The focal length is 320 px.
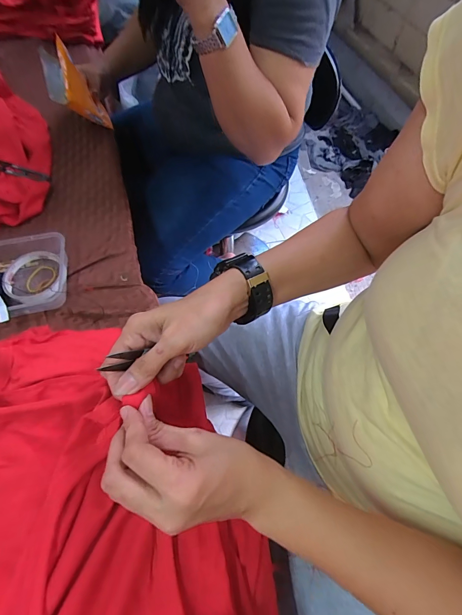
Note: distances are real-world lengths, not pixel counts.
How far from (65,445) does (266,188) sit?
2.052 ft

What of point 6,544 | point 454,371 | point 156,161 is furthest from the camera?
point 156,161

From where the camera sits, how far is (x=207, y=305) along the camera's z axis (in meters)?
0.278

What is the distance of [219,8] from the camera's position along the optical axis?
378mm

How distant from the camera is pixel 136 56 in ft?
2.103

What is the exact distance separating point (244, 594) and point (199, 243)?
0.590 metres

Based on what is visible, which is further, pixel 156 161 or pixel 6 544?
pixel 156 161

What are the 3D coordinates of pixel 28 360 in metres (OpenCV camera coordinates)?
(-0.204, 0.053, 0.323)

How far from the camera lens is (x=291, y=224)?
1.323m

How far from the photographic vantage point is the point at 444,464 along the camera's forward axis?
0.223 meters

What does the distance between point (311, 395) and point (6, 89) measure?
0.826m

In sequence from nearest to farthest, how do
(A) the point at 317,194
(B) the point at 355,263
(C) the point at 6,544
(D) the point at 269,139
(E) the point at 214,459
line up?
1. (E) the point at 214,459
2. (C) the point at 6,544
3. (B) the point at 355,263
4. (D) the point at 269,139
5. (A) the point at 317,194

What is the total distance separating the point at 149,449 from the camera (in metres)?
0.224

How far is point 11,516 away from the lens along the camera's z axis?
0.281 meters

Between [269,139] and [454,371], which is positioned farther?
[269,139]

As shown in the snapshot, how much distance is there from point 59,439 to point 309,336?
35.0cm

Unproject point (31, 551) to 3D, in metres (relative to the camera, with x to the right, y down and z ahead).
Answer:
(-0.167, 0.204, 0.270)

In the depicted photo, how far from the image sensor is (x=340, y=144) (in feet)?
4.985

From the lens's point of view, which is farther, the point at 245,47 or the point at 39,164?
the point at 39,164

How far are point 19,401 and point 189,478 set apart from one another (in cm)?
19.2

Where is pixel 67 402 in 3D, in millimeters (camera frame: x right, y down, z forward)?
(-153, 89, 302)

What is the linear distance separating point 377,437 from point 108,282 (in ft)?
1.299

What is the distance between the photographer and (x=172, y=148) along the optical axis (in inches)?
27.52
